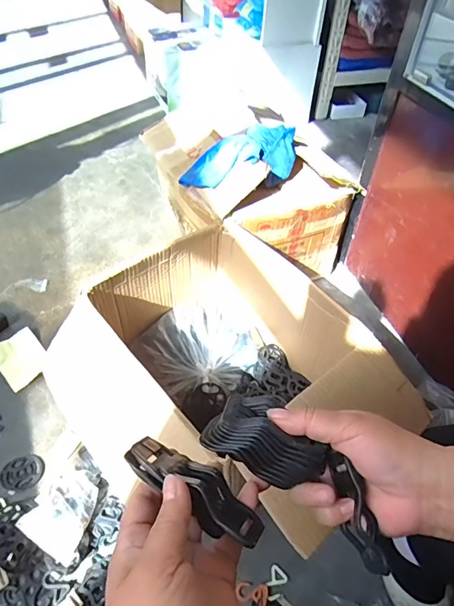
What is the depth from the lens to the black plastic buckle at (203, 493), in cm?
26.8
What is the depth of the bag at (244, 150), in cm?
89.6
